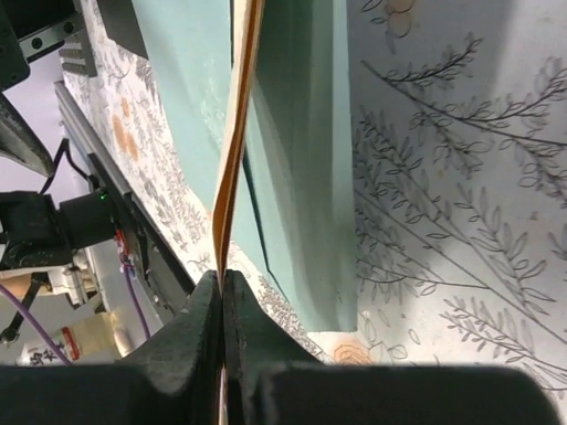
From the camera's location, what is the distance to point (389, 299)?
19.1 cm

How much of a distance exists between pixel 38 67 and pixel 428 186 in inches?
29.28

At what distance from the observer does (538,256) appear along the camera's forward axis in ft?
0.44

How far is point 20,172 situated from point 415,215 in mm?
807

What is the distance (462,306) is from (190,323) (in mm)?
101

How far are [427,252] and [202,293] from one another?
0.276ft

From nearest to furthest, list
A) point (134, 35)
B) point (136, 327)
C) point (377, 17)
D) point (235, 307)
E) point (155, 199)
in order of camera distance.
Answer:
point (235, 307) → point (377, 17) → point (134, 35) → point (155, 199) → point (136, 327)

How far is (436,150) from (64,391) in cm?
13.8

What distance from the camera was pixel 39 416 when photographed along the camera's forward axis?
29mm

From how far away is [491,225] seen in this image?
0.14m

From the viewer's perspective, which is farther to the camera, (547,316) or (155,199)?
(155,199)

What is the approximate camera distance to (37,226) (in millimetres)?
499

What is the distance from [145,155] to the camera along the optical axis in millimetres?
416

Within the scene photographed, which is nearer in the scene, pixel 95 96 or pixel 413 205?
pixel 413 205

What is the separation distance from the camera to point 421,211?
0.16 meters

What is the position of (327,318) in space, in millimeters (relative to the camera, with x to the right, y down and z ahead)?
(18, 43, 198)

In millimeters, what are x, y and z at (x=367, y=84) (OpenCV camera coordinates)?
(28, -43, 166)

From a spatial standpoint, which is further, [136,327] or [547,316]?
[136,327]

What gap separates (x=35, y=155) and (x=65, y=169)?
69.0cm

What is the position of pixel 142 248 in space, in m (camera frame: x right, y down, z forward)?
(-0.156, 0.040, 0.512)

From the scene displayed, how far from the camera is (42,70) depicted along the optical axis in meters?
0.73

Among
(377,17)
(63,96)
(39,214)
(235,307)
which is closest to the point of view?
(235,307)

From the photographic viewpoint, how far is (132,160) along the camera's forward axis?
46.2cm
